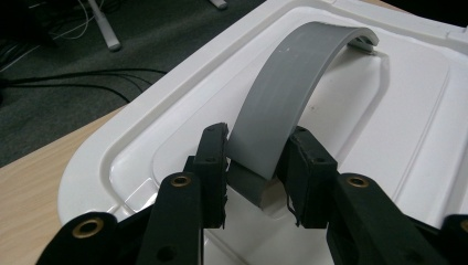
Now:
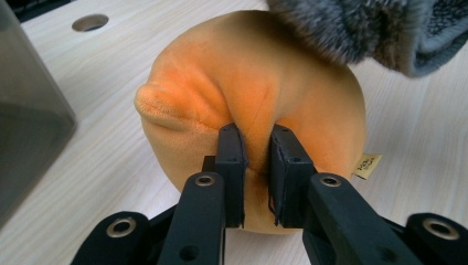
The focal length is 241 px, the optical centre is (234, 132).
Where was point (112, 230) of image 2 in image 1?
on the gripper
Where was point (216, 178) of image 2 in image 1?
on the gripper
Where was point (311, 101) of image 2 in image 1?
out of view
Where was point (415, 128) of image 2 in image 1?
out of view
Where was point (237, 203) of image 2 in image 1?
on the gripper
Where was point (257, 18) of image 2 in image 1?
out of view
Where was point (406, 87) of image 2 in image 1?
out of view
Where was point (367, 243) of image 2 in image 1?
on the gripper
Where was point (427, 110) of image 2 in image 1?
out of view
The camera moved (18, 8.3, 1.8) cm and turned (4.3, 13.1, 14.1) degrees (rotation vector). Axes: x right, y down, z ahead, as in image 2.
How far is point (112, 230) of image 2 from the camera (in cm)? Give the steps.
Match in image 1: it moves with the camera, so can't triangulate
Estimated depth: about 5.7 cm
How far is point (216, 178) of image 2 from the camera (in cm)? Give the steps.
Match in image 1: it moves with the camera, so can't triangulate
Estimated depth: about 7.2 cm
